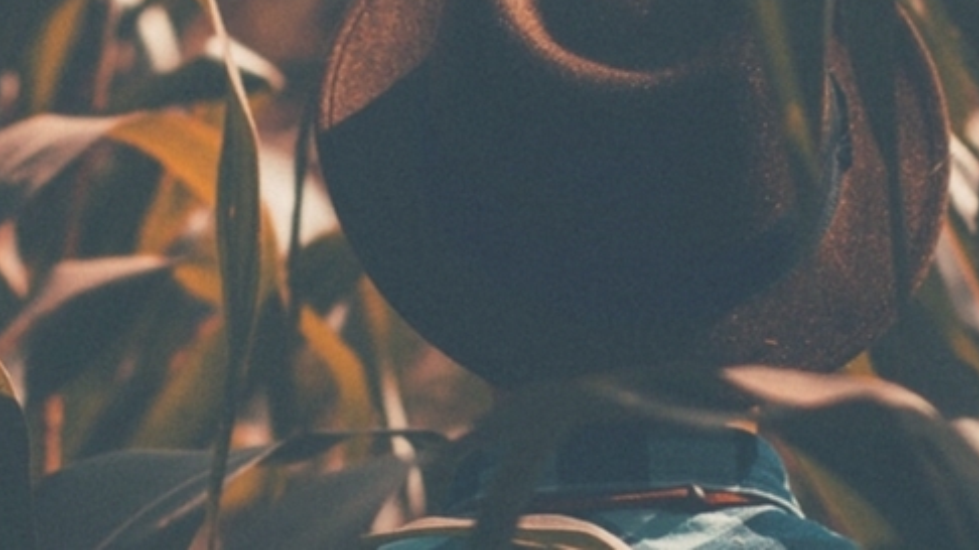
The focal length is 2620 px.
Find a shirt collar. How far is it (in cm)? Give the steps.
Location: (643, 466)
Edge pixels: (454, 474), (784, 466)
Size in the image = sqrt((784 - 454)^2 + (474 - 466)^2) = 330 px
Actual size ≈ 17.0 cm
Depth = focal length * actual size / size in the image = 2620 * 17.0 / 330 = 135.0 cm
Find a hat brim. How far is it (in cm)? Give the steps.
Location: (552, 333)
Edge pixels: (317, 152), (933, 248)
Size in the image = sqrt((933 - 317)^2 + (248 - 152)^2) = 623 px
Actual size ≈ 33.8 cm
Depth = focal length * actual size / size in the image = 2620 * 33.8 / 623 = 142.1 cm
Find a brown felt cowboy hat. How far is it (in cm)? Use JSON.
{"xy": [617, 133], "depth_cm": 129.8}
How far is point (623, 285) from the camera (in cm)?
134.3
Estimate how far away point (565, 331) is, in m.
1.370
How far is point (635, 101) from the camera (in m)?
1.294
